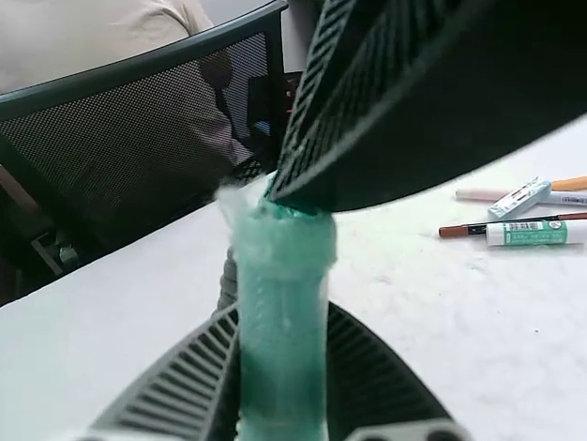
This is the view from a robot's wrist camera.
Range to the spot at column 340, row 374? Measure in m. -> 0.097 m
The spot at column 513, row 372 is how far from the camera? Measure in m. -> 0.286 m
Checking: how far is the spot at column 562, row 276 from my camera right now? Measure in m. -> 0.340 m
